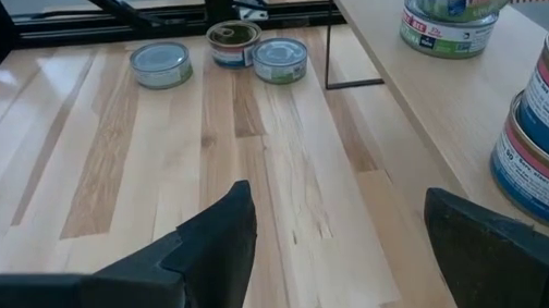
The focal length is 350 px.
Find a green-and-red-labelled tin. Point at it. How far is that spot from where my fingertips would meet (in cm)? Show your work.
Where the fingertips would meet: at (345, 201), depth ≈ 10.9 cm
Green-and-red-labelled tin: at (444, 28), depth ≈ 30.5 cm
Ahead = object depth − fingertip depth = 30.5 − 10.9 = 19.6 cm
Right of the fingertips ≈ 10.6 cm
Down from the fingertips ≈ -11.7 cm
Distance = √(ahead² + right² + down²) = √(19.6² + 10.6² + (-11.7)²) = 25.2 cm
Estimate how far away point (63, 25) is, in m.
0.635
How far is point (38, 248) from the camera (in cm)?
33.5
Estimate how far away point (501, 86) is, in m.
0.293
